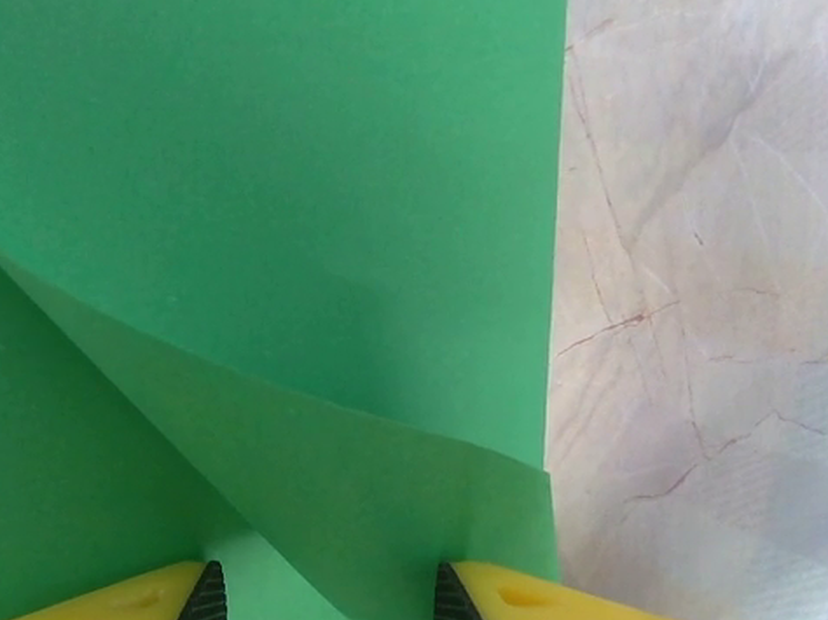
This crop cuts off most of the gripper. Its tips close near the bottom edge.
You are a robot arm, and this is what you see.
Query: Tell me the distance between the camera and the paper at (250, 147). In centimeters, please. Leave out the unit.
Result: 8
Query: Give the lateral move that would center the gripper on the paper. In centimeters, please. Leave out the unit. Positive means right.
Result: -1
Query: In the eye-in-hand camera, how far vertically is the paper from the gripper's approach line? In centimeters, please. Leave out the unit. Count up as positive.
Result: 6
